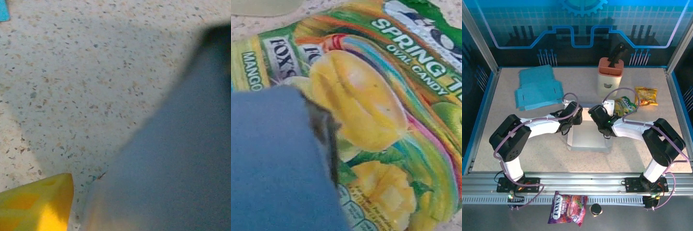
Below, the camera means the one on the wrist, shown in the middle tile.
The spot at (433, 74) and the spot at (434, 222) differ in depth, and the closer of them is the spot at (434, 222).
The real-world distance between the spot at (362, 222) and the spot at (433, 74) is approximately 8.0 cm.
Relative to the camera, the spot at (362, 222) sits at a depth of 14.1 cm.
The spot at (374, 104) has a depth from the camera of 16.3 cm.
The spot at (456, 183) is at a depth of 16.0 cm.
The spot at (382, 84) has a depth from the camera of 16.9 cm.
